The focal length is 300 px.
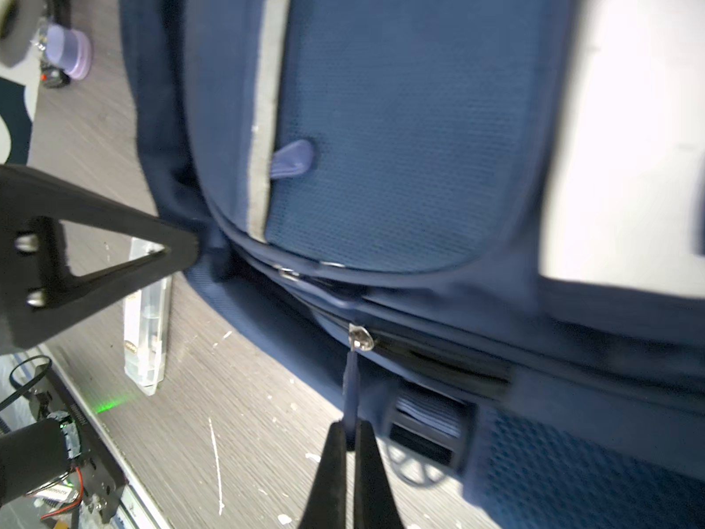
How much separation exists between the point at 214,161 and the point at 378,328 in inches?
4.24

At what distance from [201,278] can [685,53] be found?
19.0 centimetres

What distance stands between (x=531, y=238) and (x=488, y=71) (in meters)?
0.046

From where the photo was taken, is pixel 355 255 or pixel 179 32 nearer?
pixel 355 255

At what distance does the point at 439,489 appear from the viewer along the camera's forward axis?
0.173m

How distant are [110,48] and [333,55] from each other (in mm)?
330

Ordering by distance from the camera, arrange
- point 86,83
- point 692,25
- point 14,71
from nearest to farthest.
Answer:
1. point 692,25
2. point 86,83
3. point 14,71

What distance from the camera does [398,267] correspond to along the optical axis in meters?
0.100

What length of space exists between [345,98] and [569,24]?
2.61 inches

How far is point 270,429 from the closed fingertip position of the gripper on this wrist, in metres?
0.162

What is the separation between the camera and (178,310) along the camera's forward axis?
269mm

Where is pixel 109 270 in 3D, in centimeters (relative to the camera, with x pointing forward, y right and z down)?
(14.4, -11.9, 0.3)

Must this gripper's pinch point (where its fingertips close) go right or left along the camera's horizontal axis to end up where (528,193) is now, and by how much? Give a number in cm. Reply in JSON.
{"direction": "right", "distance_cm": 4.8}

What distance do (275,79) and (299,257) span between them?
0.070 m

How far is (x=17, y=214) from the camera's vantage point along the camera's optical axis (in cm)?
10.5

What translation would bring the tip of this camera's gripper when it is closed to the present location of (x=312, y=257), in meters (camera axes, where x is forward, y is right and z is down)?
(0.025, -0.015, -0.054)

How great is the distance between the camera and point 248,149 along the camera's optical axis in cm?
12.7

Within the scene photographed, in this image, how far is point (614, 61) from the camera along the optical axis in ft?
0.240

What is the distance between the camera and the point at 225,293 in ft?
0.517

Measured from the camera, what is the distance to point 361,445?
0.261 feet

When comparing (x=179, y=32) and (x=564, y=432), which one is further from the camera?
(x=179, y=32)

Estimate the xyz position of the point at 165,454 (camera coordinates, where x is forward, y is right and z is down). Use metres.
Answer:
(0.287, -0.183, 0.174)

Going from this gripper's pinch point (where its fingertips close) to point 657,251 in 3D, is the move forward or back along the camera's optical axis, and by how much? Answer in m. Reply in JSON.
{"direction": "back", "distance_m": 0.023}

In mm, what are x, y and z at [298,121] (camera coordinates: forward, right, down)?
(120, -22, -54)

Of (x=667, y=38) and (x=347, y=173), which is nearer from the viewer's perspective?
(x=667, y=38)

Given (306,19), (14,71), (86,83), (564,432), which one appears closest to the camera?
(564,432)

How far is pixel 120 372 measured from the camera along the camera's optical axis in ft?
1.035
